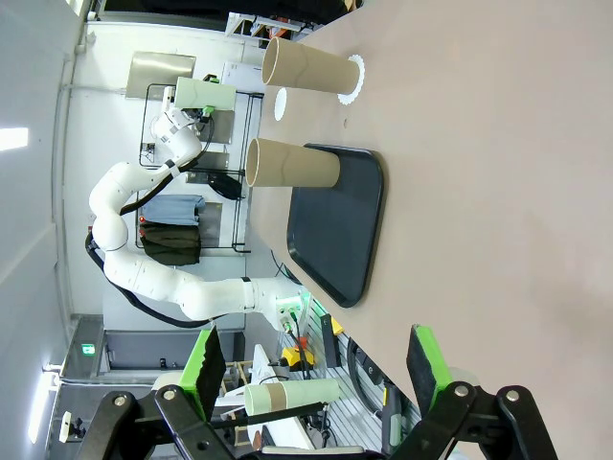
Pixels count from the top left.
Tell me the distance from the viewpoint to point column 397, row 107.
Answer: 47.2 centimeters
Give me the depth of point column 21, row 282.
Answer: 236.9 centimeters
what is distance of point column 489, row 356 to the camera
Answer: 32.1 centimeters
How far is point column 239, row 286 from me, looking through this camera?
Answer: 105.3 centimeters
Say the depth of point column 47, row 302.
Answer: 317.2 centimeters
